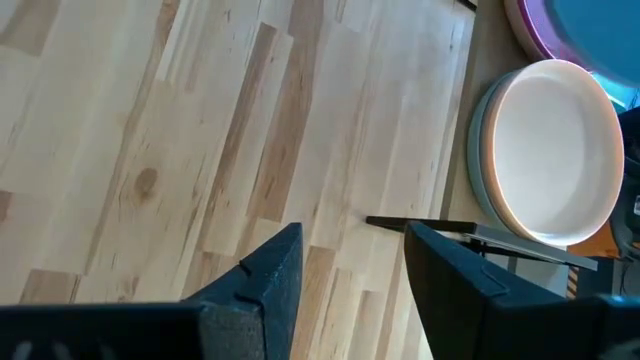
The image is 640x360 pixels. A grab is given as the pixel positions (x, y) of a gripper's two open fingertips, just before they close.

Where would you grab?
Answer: [[383, 234], [389, 210]]

